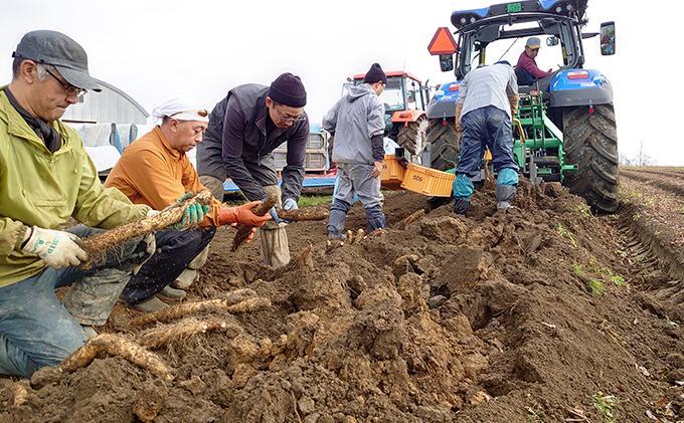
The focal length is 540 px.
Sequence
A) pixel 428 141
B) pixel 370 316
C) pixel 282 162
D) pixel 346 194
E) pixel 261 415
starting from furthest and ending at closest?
pixel 282 162, pixel 428 141, pixel 346 194, pixel 370 316, pixel 261 415

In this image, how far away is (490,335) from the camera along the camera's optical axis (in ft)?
8.48

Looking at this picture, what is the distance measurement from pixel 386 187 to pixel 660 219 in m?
2.98

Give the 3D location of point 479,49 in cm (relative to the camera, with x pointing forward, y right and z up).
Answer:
(720, 183, 215)

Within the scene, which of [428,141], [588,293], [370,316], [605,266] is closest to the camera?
[370,316]

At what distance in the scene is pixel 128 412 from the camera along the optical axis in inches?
67.4

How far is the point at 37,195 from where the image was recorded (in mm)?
2223

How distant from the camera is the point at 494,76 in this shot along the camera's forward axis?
525 centimetres

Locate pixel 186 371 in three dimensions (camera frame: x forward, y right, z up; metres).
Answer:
(2.00, -0.57, -0.59)

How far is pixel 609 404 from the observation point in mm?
2084

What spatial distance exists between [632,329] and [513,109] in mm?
3233

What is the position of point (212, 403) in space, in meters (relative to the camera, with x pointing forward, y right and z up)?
(1.78, -0.42, -0.63)

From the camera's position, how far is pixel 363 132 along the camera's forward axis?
17.6 feet

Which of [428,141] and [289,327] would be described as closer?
[289,327]

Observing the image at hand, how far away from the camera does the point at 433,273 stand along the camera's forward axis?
3354mm

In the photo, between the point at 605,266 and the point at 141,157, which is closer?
the point at 141,157

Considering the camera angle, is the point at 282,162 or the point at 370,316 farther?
the point at 282,162

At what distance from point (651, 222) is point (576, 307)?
3.29 m

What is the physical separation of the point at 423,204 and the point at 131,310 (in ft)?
14.6

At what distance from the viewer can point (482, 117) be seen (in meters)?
5.24

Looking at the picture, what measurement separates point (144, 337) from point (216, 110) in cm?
243

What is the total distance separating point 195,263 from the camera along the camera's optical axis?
370 cm

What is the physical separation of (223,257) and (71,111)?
16.0 meters
